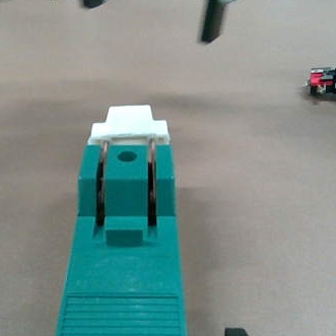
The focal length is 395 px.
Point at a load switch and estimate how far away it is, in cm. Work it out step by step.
Position in the image: (122, 281)
Opposite edges: (69, 259), (180, 259)
Size in the image = 180 - 69 = 111 px
True size: about 4.2 cm
Depth = focal length * true size / size in the image = 395 * 4.2 / 111 = 14.9 cm
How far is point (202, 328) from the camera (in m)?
0.16
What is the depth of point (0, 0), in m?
0.61
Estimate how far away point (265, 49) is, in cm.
42.6
